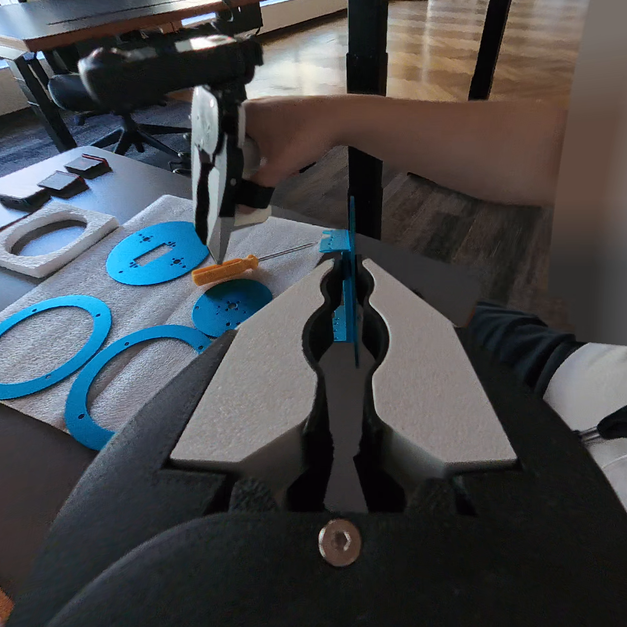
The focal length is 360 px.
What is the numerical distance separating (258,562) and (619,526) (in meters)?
0.054

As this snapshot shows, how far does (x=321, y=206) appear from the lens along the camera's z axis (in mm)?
1749

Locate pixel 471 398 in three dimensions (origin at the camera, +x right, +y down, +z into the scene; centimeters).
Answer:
(3.4, 1.7, 7.4)

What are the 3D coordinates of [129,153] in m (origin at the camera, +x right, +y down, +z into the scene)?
(-1.113, -1.008, 2.283)

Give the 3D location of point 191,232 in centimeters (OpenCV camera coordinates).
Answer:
(-15.1, -10.8, 47.2)

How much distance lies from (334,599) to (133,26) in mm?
1717

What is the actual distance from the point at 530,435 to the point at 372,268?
0.071 metres

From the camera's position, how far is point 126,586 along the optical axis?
5.2 centimetres

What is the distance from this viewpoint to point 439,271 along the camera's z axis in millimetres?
386

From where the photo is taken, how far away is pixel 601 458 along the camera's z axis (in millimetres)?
256

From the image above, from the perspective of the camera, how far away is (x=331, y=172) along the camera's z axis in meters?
1.975

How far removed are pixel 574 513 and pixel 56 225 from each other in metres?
0.623

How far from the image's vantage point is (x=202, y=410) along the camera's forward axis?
7.8cm

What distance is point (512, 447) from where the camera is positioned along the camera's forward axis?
6.4 centimetres

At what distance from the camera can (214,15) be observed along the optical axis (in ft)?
6.164

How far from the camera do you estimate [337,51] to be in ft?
12.031

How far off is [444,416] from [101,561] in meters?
0.060

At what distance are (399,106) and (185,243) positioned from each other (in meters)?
0.296
